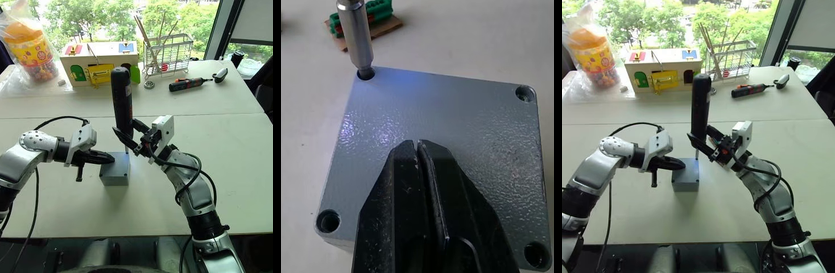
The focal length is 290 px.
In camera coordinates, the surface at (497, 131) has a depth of 11 cm.
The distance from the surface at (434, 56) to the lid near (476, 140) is 11 cm.
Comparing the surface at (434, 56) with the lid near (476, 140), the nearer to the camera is the lid near (476, 140).
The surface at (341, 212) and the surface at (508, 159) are 6 cm apart.
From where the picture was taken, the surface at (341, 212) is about 9 cm away.
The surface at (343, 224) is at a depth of 9 cm.
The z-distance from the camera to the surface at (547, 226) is 10 cm.
